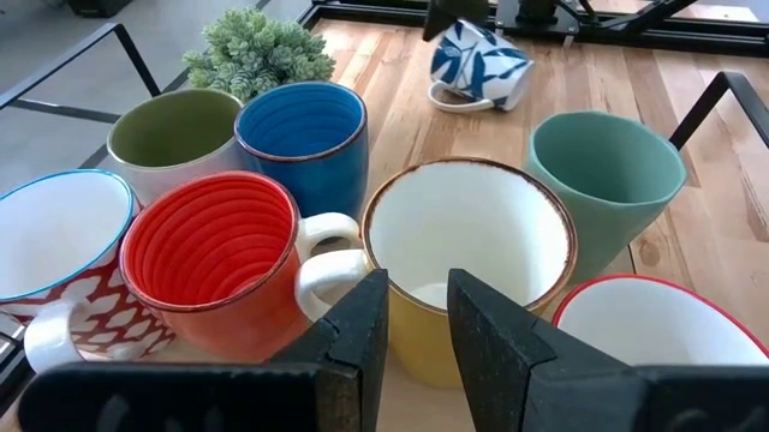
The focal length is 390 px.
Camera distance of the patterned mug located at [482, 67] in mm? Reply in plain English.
About 448 millimeters from the camera.

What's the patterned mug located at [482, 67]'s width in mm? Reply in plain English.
roughly 120 millimeters

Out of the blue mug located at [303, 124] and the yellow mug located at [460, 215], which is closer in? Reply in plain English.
The yellow mug.

